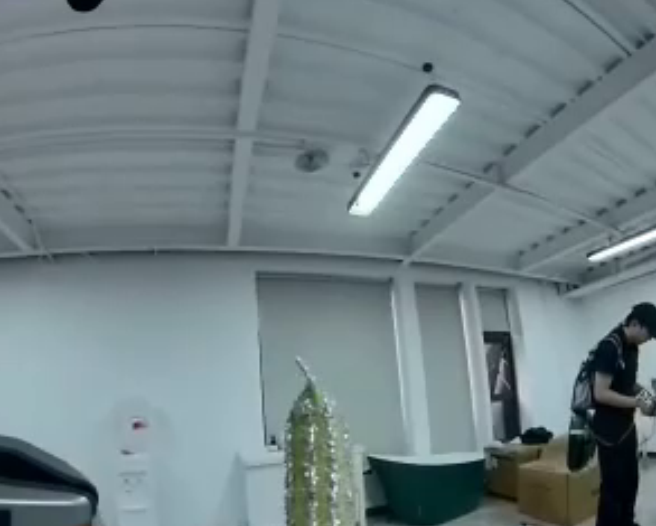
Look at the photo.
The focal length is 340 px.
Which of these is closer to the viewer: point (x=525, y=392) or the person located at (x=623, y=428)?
The closer one is the person located at (x=623, y=428).
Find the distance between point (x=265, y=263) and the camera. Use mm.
Its depth is about 3449 mm.
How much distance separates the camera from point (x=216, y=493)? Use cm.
I'd estimate 239.9 cm.
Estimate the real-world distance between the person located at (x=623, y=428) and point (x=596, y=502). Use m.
About 1.142 m, straight-line.
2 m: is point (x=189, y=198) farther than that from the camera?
yes
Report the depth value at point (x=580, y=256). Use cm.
The depth is 392.3 cm.
